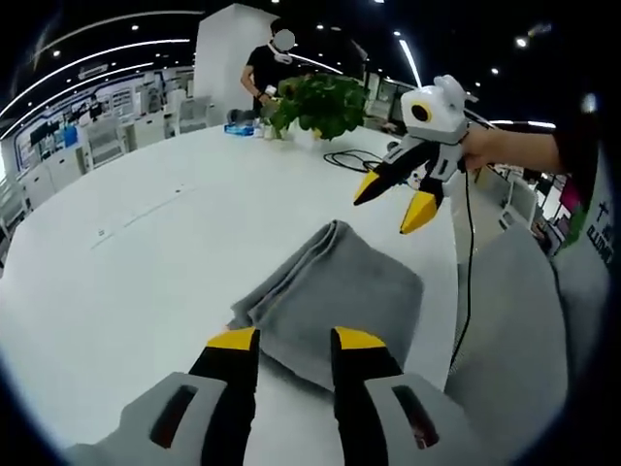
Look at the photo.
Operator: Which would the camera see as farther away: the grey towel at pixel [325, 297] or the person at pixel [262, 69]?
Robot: the person
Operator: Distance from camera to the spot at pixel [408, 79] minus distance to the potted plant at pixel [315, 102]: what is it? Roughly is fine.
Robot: 351 centimeters
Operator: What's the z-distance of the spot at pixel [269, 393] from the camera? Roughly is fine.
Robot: 15 centimeters
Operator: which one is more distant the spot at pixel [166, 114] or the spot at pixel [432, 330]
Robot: the spot at pixel [166, 114]
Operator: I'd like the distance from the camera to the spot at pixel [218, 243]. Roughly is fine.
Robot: 30 centimeters
